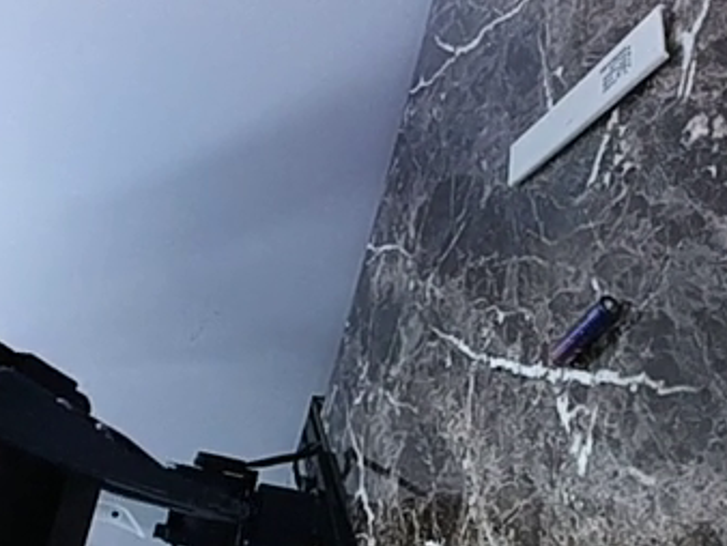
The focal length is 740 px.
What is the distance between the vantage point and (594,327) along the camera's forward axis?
291 millimetres

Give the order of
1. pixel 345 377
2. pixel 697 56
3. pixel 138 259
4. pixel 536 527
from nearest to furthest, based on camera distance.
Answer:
1. pixel 697 56
2. pixel 536 527
3. pixel 345 377
4. pixel 138 259

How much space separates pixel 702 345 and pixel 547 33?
0.246m

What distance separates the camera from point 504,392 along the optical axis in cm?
37.1

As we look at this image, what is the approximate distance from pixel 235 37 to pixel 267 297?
0.917 ft

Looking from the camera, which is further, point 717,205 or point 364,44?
point 364,44

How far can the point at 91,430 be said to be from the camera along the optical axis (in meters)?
0.188

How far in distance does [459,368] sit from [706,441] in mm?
229

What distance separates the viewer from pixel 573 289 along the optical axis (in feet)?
1.078

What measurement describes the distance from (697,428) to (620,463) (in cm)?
4.3

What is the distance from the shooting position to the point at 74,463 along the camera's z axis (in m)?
0.183

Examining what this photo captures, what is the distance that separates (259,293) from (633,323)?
1.824 feet

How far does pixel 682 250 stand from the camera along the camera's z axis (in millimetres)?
254

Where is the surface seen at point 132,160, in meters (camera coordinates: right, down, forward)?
(-0.240, -0.119, 0.737)

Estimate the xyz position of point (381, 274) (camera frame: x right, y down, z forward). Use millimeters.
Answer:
(17, 1, 676)

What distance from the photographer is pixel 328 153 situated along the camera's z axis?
0.770 metres

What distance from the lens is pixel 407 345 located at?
54.7 centimetres

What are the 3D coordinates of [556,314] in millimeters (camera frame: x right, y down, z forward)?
(90, 19, 338)

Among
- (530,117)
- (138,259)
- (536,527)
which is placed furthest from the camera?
(138,259)

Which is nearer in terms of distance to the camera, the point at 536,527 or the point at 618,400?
the point at 618,400

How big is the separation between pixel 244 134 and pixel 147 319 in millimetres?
225

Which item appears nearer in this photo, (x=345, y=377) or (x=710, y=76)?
(x=710, y=76)

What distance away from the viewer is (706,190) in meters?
0.247
